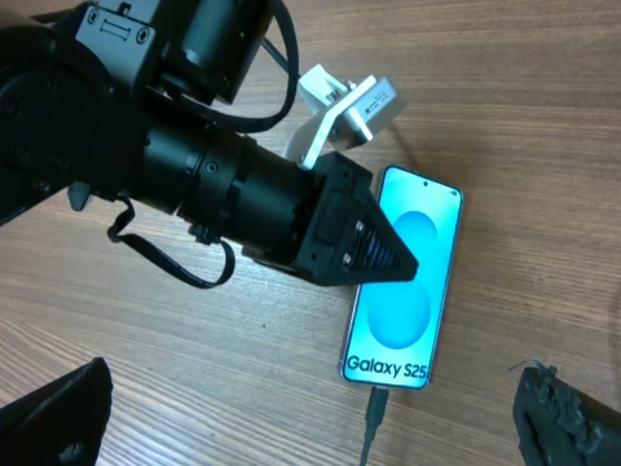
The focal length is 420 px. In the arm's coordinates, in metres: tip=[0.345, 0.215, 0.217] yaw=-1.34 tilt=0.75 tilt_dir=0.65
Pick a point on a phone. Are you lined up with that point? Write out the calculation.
Phone: pixel (419, 311)
Going straight down, the gripper lands at: (423, 353)
Offset right in the picture ~ 0.000 m
Offset up in the picture ~ 0.029 m
Picture right, in the arm's axes = (cos(yaw), sin(yaw)) = (cos(-1.34), sin(-1.34)) = (0.229, -0.973)
Picture up, in the arm's axes = (-sin(yaw), cos(yaw)) = (0.973, 0.229)
Move = offset right * picture right + offset up * picture up = 0.000 * (0.229, -0.973) + 0.029 * (0.973, 0.229) = (0.028, 0.007) m
New position = tip + move = (0.345, 0.215) + (0.028, 0.007) = (0.373, 0.222) m
Distance to move = sqrt(0.028**2 + 0.007**2) = 0.029 m
Lined up (within 0.02 m)? 0.029 >= 0.02, so no
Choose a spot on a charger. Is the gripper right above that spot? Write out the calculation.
Charger: pixel (377, 413)
Going straight down, the gripper lands at: (423, 353)
Offset right in the picture ~ -0.034 m
Offset up in the picture ~ -0.041 m
Picture right, in the arm's axes = (cos(yaw), sin(yaw)) = (cos(-1.34), sin(-1.34)) = (0.229, -0.973)
Picture up, in the arm's axes = (-sin(yaw), cos(yaw)) = (0.973, 0.229)
Move = offset right * picture right + offset up * picture up = -0.034 * (0.229, -0.973) + (-0.041) * (0.973, 0.229) = (-0.048, 0.024) m
New position = tip + move = (0.345, 0.215) + (-0.048, 0.024) = (0.297, 0.239) m
Distance to move = sqrt((-0.048)**2 + 0.024**2) = 0.054 m
Lined up (within 0.02 m)? 0.054 >= 0.02, so no
